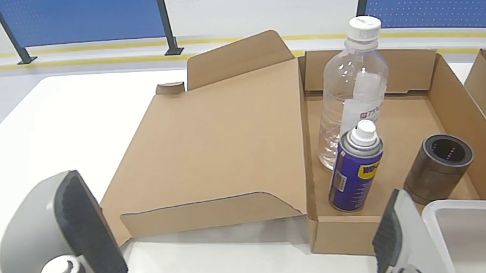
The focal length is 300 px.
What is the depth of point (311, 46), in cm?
231.2
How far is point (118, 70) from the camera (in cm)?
242.7
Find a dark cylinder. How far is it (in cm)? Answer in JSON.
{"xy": [443, 158], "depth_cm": 33.2}
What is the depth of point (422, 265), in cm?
8.8
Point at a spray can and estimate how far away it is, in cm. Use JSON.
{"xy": [360, 151], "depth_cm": 28.9}
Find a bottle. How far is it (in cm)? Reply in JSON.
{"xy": [354, 78], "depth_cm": 30.0}
